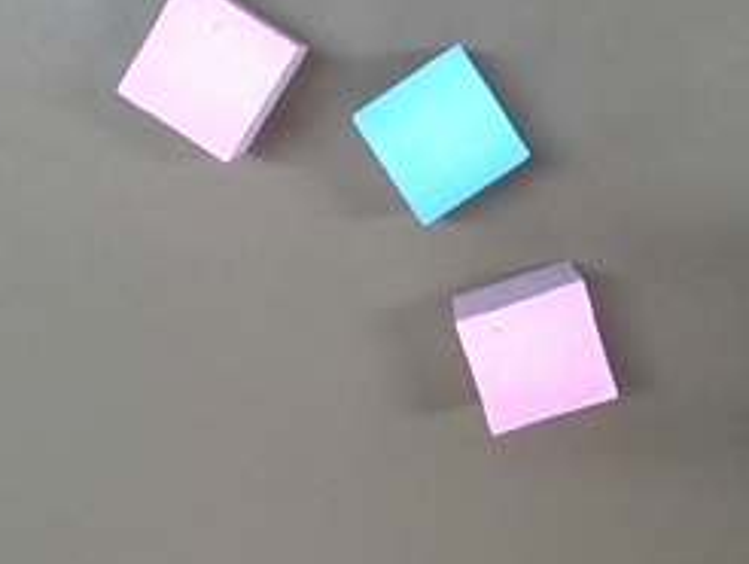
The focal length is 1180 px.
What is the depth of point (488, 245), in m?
0.608
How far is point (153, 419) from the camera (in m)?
0.634
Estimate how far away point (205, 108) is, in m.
0.539
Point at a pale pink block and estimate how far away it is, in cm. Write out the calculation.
Location: (214, 65)
Edges: (150, 30), (273, 109)
Span in pixels = √((273 - 150)² + (109 - 30)²) = 146 px
Physical span ≈ 6.5 cm
Depth = focal length × physical span / span in pixels = 1180 × 6.5 / 146 = 52.5 cm
